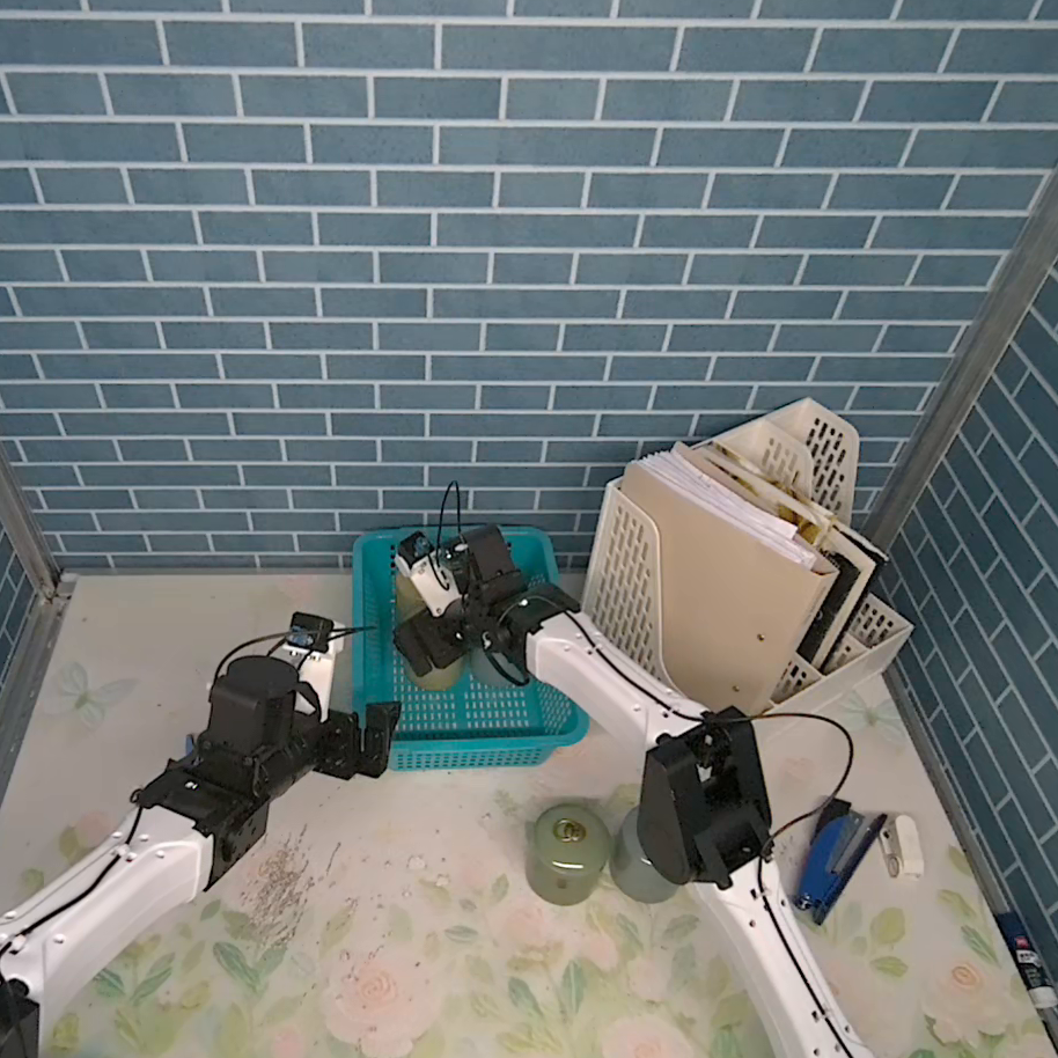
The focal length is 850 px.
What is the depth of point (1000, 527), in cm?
98.6
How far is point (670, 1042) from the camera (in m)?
0.837
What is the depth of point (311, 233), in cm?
90.4
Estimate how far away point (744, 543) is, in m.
0.857
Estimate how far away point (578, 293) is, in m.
0.955
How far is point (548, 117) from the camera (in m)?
0.816
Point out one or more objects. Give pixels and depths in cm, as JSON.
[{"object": "green canister", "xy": [566, 846], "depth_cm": 87.3}, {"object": "blue stapler", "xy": [844, 835], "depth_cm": 95.4}, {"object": "small white box", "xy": [908, 854], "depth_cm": 93.4}, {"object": "stack of papers and booklets", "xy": [735, 494], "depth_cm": 88.6}, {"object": "beige folder", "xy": [742, 611], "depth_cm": 85.2}, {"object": "white perforated file holder", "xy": [809, 442], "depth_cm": 108.1}]
